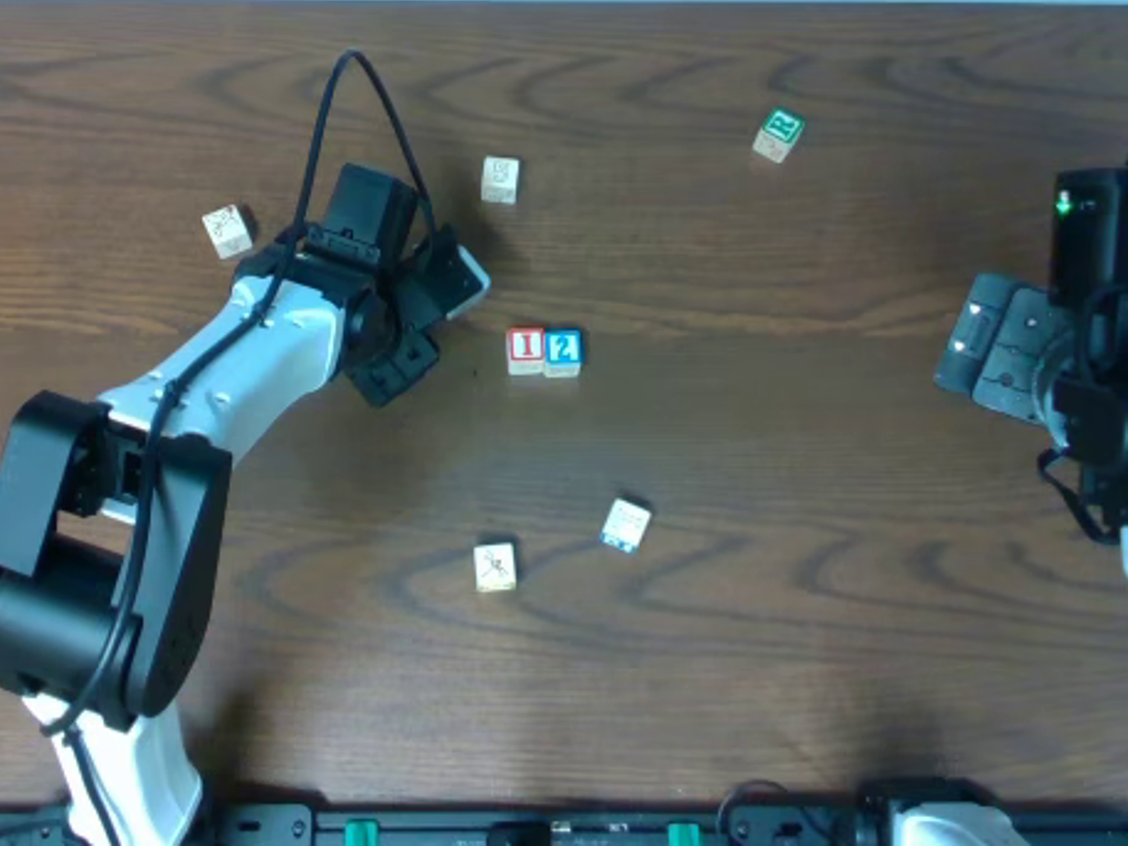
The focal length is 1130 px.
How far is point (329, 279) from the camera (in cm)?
66.0
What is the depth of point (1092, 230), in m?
0.466
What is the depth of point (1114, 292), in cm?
46.1
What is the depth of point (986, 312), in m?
0.600
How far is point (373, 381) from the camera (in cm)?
84.3
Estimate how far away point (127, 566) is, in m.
0.475
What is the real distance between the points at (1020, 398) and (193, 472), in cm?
41.3
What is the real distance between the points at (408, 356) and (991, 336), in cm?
40.6
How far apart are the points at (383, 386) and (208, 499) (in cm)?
36.8
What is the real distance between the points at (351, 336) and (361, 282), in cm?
3.4
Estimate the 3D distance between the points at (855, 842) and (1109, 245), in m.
0.415
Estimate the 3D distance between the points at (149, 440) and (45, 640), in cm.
9.5
